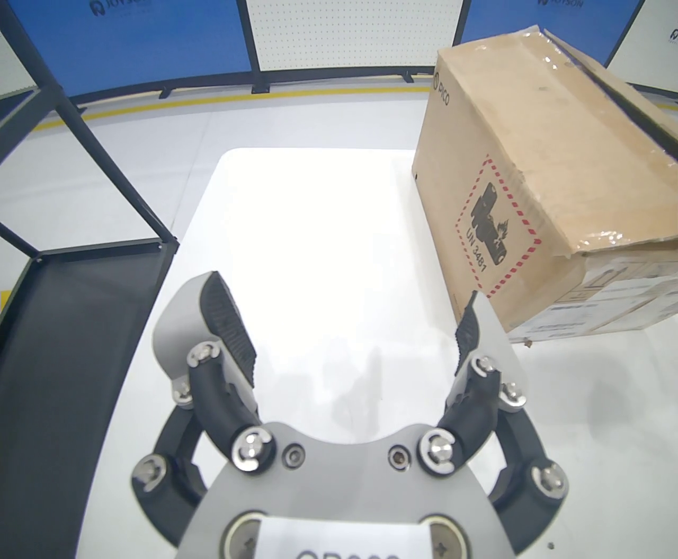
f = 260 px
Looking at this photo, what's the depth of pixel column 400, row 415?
0.232 metres
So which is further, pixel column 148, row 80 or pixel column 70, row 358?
pixel column 148, row 80
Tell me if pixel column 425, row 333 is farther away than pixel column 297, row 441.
yes
